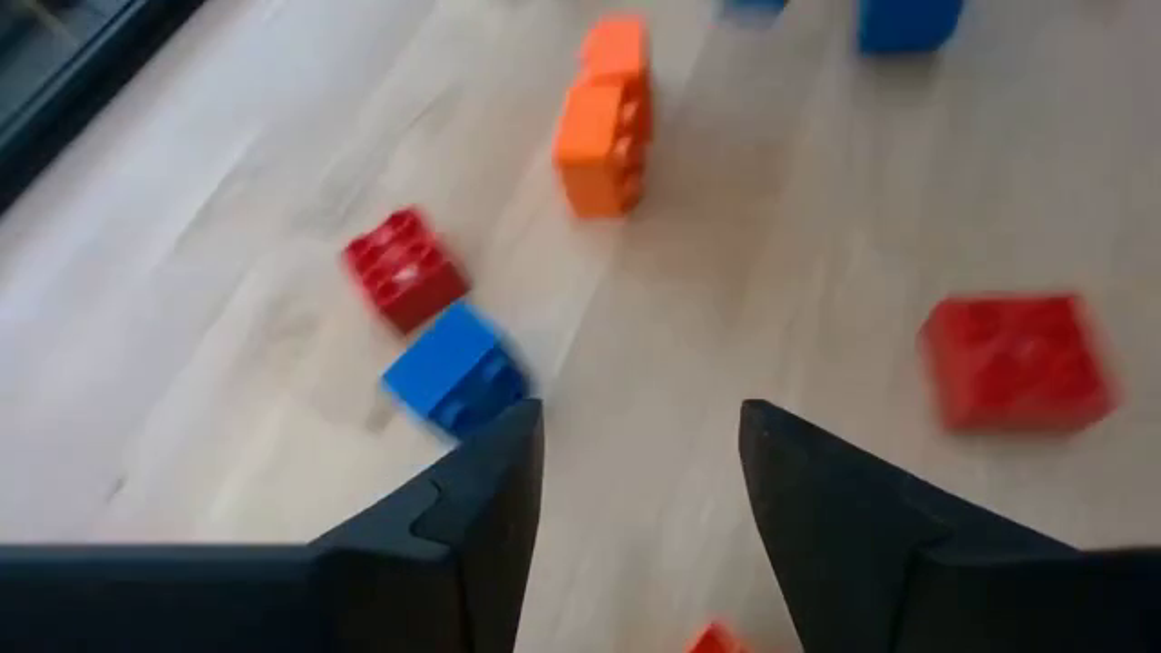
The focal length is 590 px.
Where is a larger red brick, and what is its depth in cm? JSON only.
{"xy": [1011, 363], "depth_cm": 14.0}
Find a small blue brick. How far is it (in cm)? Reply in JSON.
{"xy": [454, 369], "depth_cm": 15.8}
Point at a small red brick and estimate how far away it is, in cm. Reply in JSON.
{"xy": [403, 269], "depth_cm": 19.3}
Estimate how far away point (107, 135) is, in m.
0.299
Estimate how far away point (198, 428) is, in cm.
20.4
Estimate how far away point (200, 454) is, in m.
0.199
